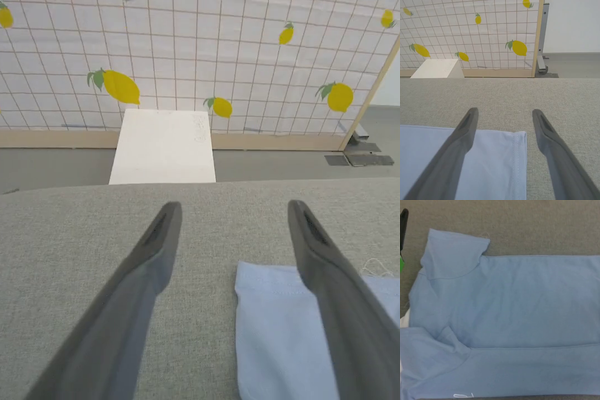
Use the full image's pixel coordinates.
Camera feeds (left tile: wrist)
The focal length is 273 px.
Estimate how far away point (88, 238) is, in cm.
22.5
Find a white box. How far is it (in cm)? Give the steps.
Position in the image: (163, 147)
Endpoints: (116, 146), (211, 144)
Span in the image = sqrt((211 - 116)^2 + (146 - 144)^2) = 95 px
True span: about 20.7 cm
Distance = focal length * true span / span in the image = 273 * 20.7 / 95 = 59.5 cm
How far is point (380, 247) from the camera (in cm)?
24.6
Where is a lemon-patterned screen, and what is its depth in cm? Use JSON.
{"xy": [146, 60], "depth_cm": 59.5}
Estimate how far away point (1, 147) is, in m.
0.714
